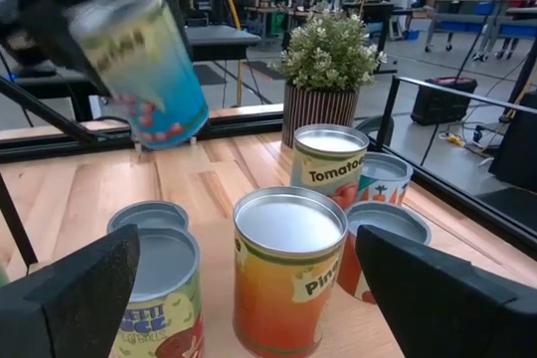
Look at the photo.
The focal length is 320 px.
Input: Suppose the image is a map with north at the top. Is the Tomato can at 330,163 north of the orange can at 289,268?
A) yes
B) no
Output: A
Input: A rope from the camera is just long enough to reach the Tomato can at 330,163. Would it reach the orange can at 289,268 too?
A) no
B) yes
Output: B
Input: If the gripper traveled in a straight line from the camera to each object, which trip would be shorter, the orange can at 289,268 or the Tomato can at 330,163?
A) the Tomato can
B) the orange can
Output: B
